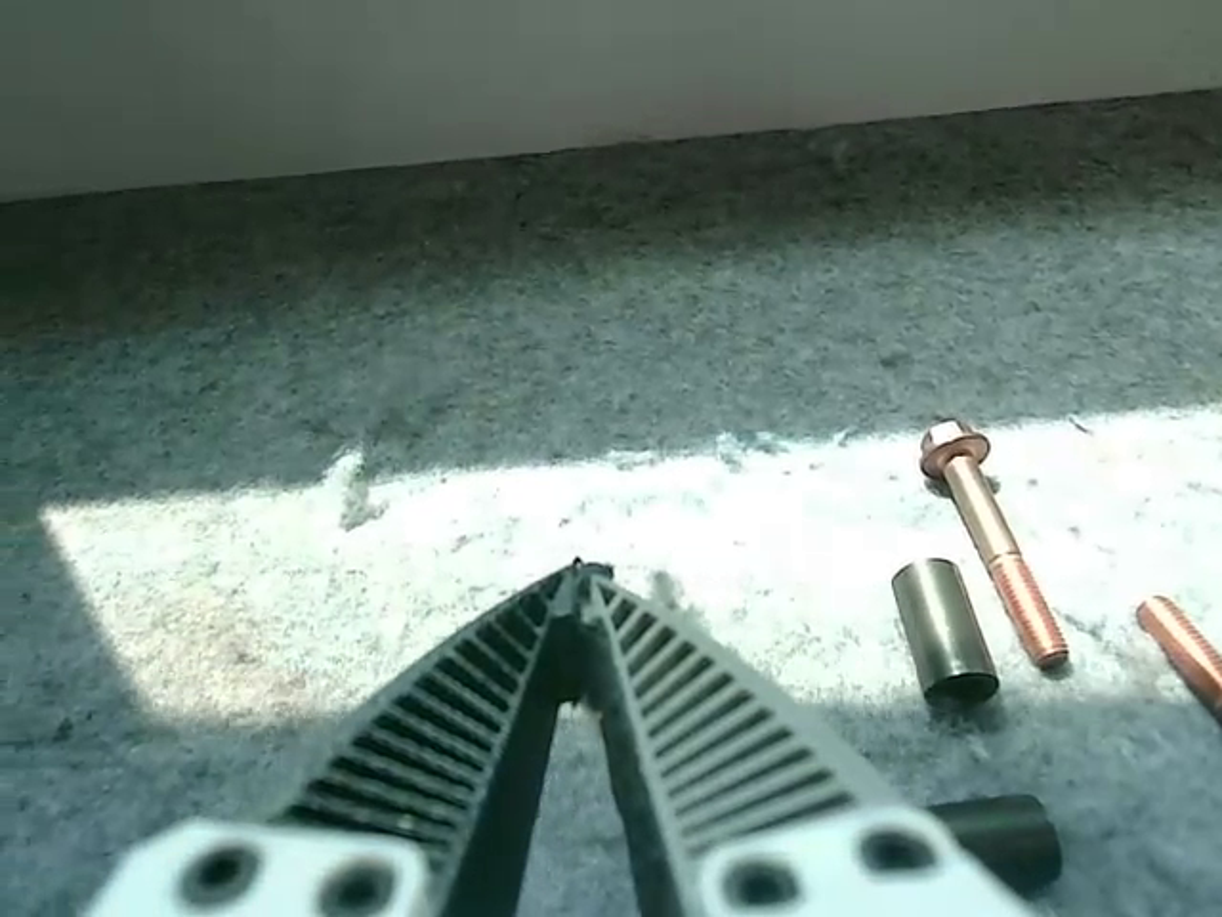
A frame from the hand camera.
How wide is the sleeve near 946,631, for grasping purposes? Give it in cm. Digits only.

1.7

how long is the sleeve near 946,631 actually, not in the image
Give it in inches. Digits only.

1.4

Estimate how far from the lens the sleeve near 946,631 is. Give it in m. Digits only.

0.211

